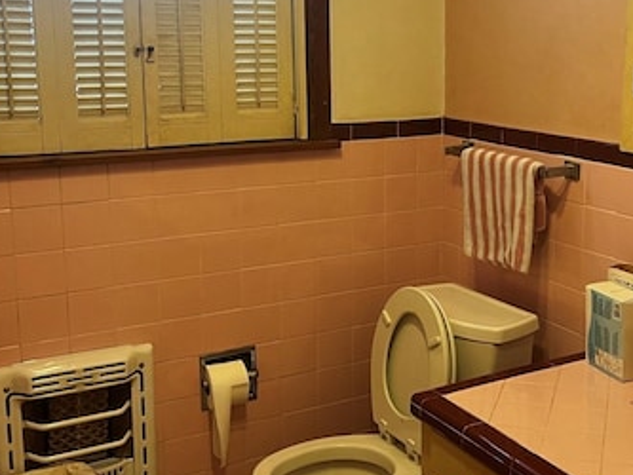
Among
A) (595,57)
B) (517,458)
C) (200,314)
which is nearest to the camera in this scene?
(517,458)

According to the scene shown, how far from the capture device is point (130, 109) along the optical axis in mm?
2400

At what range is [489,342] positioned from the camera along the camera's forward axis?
2.27 m

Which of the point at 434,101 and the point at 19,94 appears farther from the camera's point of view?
the point at 434,101

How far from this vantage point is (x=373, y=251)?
2.75 metres

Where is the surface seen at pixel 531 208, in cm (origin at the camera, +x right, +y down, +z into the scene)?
(55, -8, 228)

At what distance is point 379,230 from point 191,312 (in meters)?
0.61

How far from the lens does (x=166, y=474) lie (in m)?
2.60

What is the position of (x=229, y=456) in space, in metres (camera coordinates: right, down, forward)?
(-0.24, 0.63, 2.68)

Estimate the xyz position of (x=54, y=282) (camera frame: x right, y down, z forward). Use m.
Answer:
(-0.65, 0.11, 2.39)

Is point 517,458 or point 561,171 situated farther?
point 561,171

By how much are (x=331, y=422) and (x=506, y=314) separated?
0.75 meters

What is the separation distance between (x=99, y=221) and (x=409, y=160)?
0.92 metres

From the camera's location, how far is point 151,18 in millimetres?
2365

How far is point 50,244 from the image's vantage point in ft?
7.76

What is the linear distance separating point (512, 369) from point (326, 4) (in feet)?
3.76

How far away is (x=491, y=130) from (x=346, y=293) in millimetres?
659

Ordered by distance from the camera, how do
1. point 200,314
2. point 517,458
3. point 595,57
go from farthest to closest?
point 200,314 → point 595,57 → point 517,458

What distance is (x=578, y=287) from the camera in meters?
2.27

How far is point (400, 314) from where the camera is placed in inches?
98.5

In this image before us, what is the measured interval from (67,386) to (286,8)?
115cm

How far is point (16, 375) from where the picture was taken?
2.33 metres

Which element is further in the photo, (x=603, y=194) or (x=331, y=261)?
(x=331, y=261)
